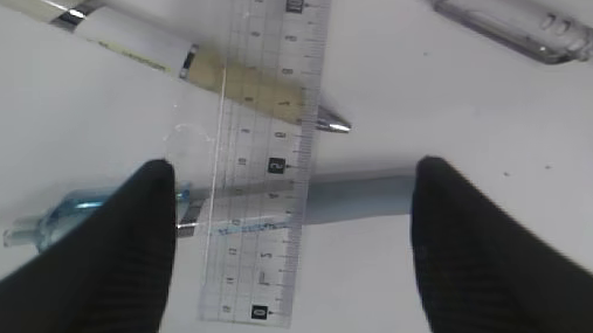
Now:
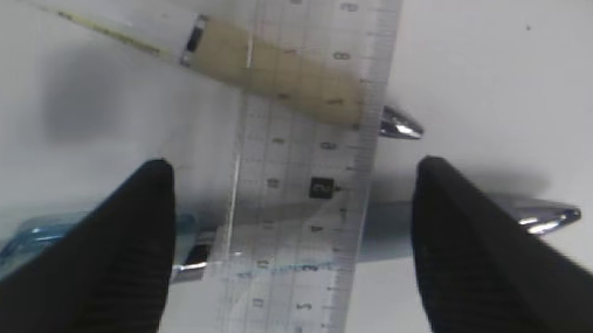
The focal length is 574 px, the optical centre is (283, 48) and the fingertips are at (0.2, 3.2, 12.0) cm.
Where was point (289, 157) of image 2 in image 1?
[253, 143]
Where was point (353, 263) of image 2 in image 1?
[301, 222]
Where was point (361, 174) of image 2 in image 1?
[304, 155]
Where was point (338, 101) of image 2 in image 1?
[286, 103]
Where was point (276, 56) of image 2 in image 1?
[243, 72]
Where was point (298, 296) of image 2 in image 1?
[262, 247]
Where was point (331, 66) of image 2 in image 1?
[281, 78]
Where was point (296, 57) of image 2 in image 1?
[256, 72]
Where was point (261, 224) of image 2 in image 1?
[234, 192]
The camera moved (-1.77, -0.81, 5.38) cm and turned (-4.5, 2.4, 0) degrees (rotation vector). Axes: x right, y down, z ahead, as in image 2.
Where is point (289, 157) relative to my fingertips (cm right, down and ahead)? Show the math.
Same point in image 1: (253, 143)
Lens distortion: small
With the camera's turn undone = (253, 143) rotated by (4.5, -2.4, 0) degrees = (229, 97)
Parallax in x = 229 - 289 = -60 px
Pixels from centre = 229 - 283 = -54 px
Depth = (focal length × move right - pixels from centre × move ahead) / parallax = (574 × (-1.77) - (-54) × 5.38) / (-60) = (-1015.98 - (-290.52)) / (-60) = -725.46 / (-60) = 12.1 cm
Right of the camera = (x - centre x) × depth / focal length = (289 - 283) × 12.1 / 574 = 0.1 cm
Down from the camera = (y - centre y) × depth / focal length = (157 - 48) × 12.1 / 574 = 2.3 cm
From the fingertips = (right, down, depth) - fingertips = (0.1, 2.3, 12.1) - (0.2, 3.2, 12.0) = (-0.1, -0.9, 0.1) cm
Is that point where the fingertips would close? yes
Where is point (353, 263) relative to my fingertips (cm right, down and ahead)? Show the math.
Same point in image 1: (301, 222)
Lens distortion: small
With the camera's turn undone = (301, 222) rotated by (4.5, -2.4, 0) degrees = (277, 174)
Parallax in y = 174 - 263 = -89 px
Pixels from centre = 174 - 48 = 126 px
Depth = (focal length × move down - pixels from centre × move ahead) / parallax = (574 × (-0.81) - 126 × 5.38) / (-89) = (-464.94 - 677.88) / (-89) = -1142.82 / (-89) = 12.8 cm
Right of the camera = (x - centre x) × depth / focal length = (353 - 283) × 12.8 / 574 = 1.6 cm
Down from the camera = (y - centre y) × depth / focal length = (263 - 48) × 12.8 / 574 = 4.8 cm
From the fingertips = (right, down, depth) - fingertips = (1.6, 4.8, 12.8) - (0.2, 3.2, 12.0) = (1.4, 1.6, 0.8) cm
Is that point where the fingertips would close? maybe
